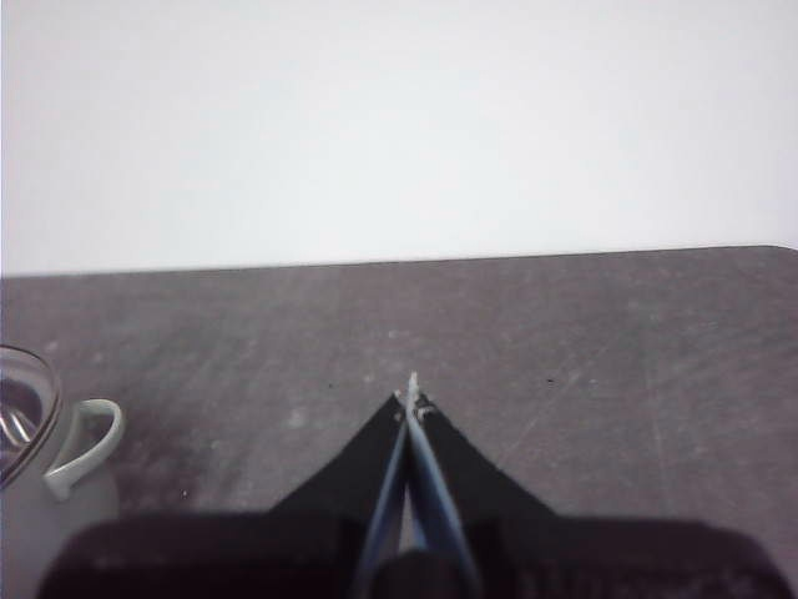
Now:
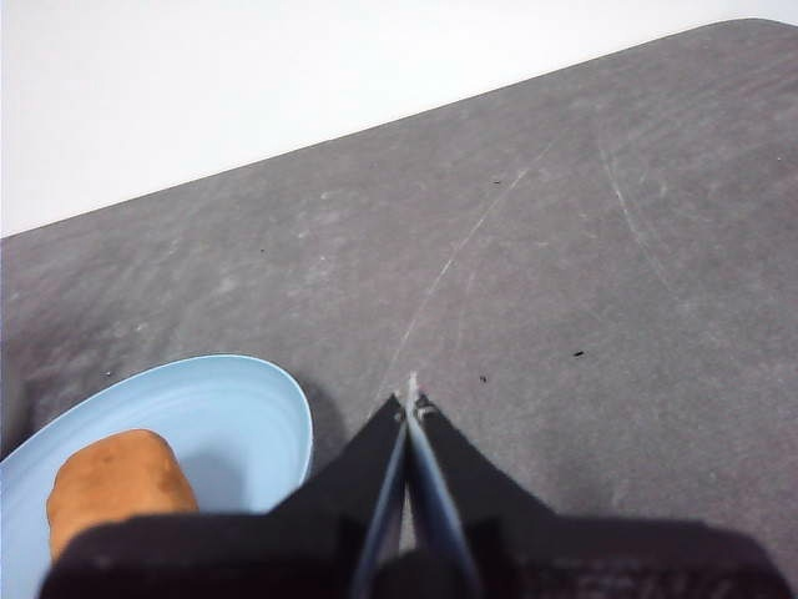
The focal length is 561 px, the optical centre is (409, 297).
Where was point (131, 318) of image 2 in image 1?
[207, 430]
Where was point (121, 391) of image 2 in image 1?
hidden
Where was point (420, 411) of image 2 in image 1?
on the gripper
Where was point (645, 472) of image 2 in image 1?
out of view
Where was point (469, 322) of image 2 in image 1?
hidden
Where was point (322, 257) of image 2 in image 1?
hidden
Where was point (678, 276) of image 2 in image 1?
hidden
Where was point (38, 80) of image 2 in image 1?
[158, 154]
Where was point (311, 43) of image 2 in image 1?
[407, 180]
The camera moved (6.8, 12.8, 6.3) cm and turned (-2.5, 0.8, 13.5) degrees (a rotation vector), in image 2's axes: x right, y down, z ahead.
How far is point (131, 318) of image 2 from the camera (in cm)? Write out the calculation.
Match in image 1: (207, 430)
Lens distortion: small
Corrected for the turn = (207, 430) rotated by (2.5, -0.8, -13.5) degrees = (234, 449)
Parallax in y = 449 - 318 = 131 px
Pixels from centre = 449 - 297 = 152 px
Depth = (focal length * move down - pixels from centre * move ahead) / parallax = (561 * 12.8 - 152 * 6.3) / 131 = (7180.8 - 957.6) / 131 = 6223.2 / 131 = 47.5 cm
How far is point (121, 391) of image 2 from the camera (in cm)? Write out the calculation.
Match in image 1: hidden, so can't triangulate
Depth by eye ≈ 35.3 cm
